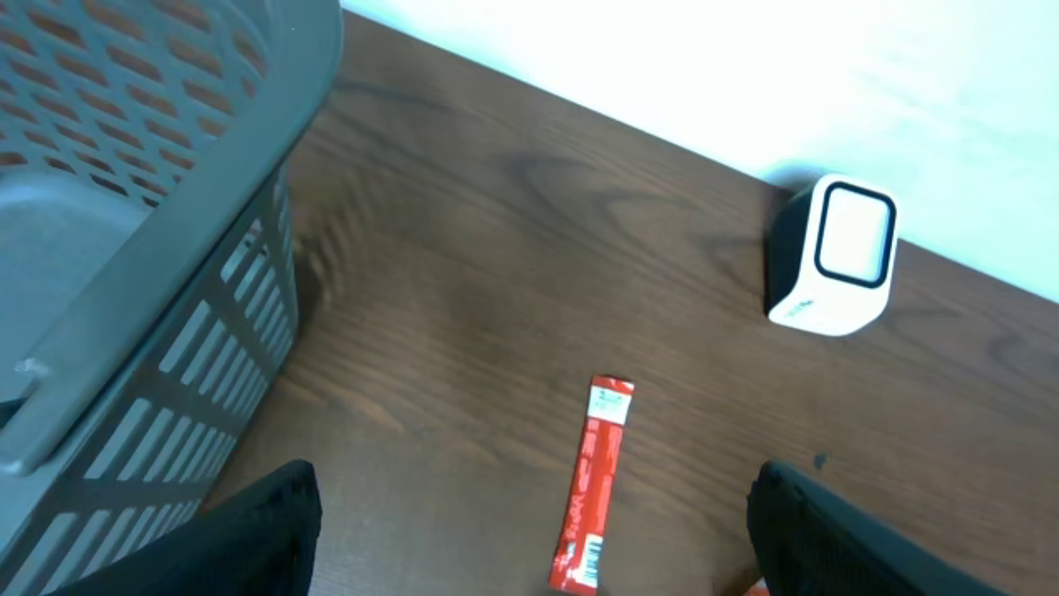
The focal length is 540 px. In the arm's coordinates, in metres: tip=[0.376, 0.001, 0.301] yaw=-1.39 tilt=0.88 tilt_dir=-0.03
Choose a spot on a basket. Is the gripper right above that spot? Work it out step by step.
Basket: at (162, 91)
Where the gripper would land: (418, 514)
Gap right in the image ≈ -0.146 m
Gap up in the image ≈ 0.178 m
Image right, in the arm's axes = (cos(yaw), sin(yaw)) = (cos(-1.39), sin(-1.39)) = (0.180, -0.984)
Image up, in the arm's axes = (-sin(yaw), cos(yaw)) = (0.984, 0.180)
Move = gap right · image right + gap up · image up = -0.146 · (0.180, -0.984) + 0.178 · (0.984, 0.180) = (0.149, 0.176) m
Target = tip + move = (0.376, 0.001) + (0.149, 0.176) = (0.525, 0.177) m
Distance to move = √(0.149² + 0.176²) = 0.231 m
Lined up (within 0.02 m)? 0.231 ≥ 0.02, so no
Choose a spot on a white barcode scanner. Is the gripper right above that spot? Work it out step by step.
White barcode scanner: at (833, 237)
Where the gripper would land: (418, 514)
Gap right in the image ≈ 0.319 m
Gap up in the image ≈ 0.222 m
Image right, in the arm's axes = (cos(yaw), sin(yaw)) = (cos(-1.39), sin(-1.39)) = (0.180, -0.984)
Image up, in the arm's axes = (-sin(yaw), cos(yaw)) = (0.984, 0.180)
Move = gap right · image right + gap up · image up = 0.319 · (0.180, -0.984) + 0.222 · (0.984, 0.180) = (0.276, -0.274) m
Target = tip + move = (0.376, 0.001) + (0.276, -0.274) = (0.652, -0.273) m
Distance to move = √(0.276² + (-0.274)²) = 0.389 m
Lined up (within 0.02 m)? 0.389 ≥ 0.02, so no
